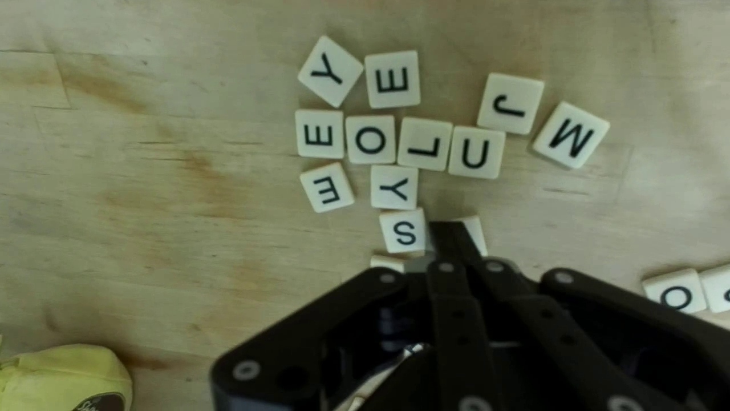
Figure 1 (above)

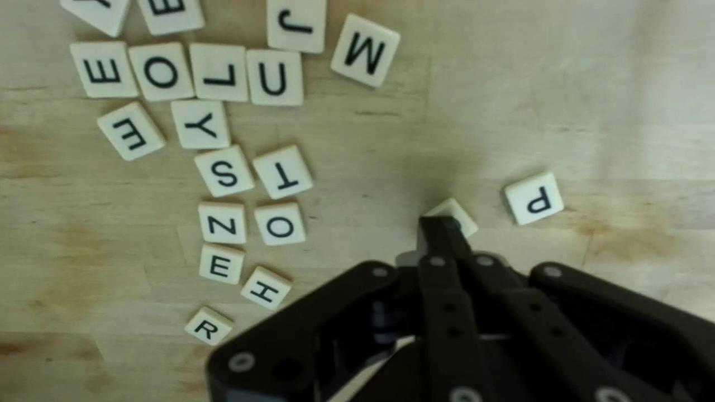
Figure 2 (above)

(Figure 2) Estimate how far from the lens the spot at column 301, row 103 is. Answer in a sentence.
The range from the camera to the spot at column 301, row 103 is 151 millimeters.
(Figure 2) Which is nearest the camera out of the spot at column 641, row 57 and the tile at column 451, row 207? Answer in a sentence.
Of the spot at column 641, row 57 and the tile at column 451, row 207, the shallower in depth is the spot at column 641, row 57.
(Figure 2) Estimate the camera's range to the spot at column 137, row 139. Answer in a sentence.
The distance between the lens and the spot at column 137, row 139 is 156 millimeters.
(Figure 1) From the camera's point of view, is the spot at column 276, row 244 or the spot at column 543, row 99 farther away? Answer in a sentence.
Of the spot at column 543, row 99 and the spot at column 276, row 244, the one farther from the camera is the spot at column 276, row 244.
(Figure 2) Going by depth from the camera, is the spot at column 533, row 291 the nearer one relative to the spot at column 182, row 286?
Yes.
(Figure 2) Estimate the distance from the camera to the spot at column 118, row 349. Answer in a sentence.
The depth of the spot at column 118, row 349 is 226 millimeters.
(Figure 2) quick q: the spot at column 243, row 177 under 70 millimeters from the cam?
No.
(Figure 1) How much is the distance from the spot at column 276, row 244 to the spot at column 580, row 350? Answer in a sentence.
Going straight from the spot at column 276, row 244 to the spot at column 580, row 350 covers 141 millimeters.
